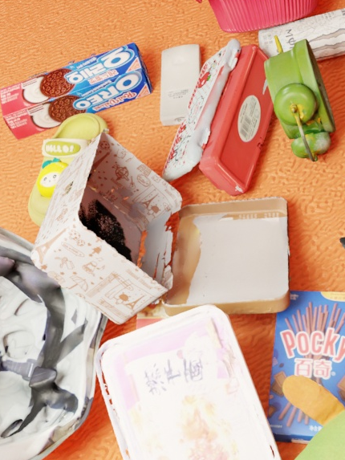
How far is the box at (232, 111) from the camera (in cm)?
92.4
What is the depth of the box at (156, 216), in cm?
79.8
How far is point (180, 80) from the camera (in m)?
0.999
